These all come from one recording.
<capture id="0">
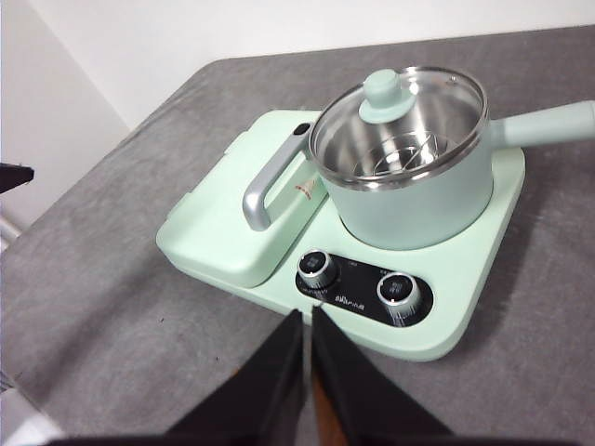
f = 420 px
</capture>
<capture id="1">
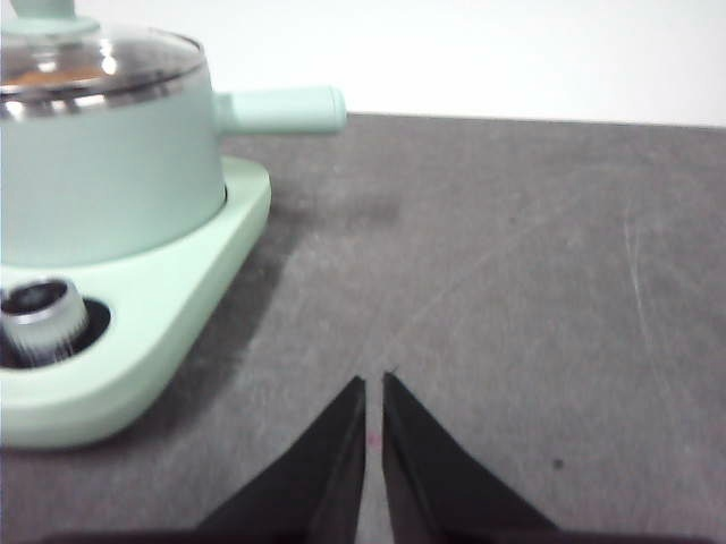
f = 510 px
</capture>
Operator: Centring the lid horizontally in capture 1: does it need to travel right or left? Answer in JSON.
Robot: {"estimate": "right"}
